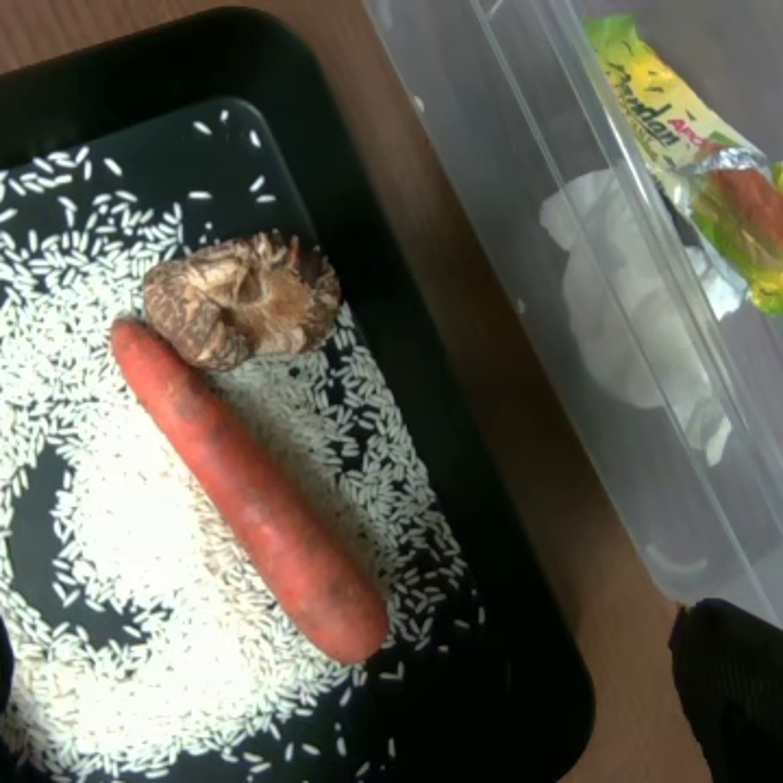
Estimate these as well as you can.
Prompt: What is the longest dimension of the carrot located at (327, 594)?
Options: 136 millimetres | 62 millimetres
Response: 136 millimetres

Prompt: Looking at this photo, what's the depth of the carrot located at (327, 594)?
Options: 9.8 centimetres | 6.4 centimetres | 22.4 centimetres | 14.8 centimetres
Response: 22.4 centimetres

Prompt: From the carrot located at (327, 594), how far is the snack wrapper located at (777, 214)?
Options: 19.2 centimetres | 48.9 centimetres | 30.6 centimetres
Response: 19.2 centimetres

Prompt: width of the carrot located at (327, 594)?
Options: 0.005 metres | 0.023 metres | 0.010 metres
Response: 0.023 metres

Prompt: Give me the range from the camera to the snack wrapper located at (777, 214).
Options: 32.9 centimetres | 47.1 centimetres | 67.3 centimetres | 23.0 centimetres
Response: 23.0 centimetres

